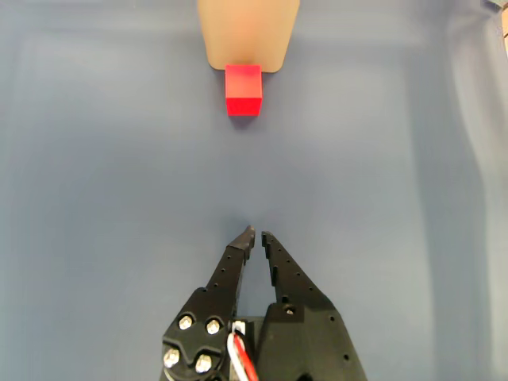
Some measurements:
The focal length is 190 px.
1. Before the grasp: does the red cube at x=244, y=90 fit within a 6 cm grip aperture? Reply YES or NO.
YES
2. From where this photo was taken, how far away is the container at x=248, y=32? In cm, please. Tell me briefly.
15.6 cm from the camera.
3. I'd like the distance from the camera to the red cube at x=244, y=90. In cm, please. Tell me briefly.
Somewhere near 16.2 cm.
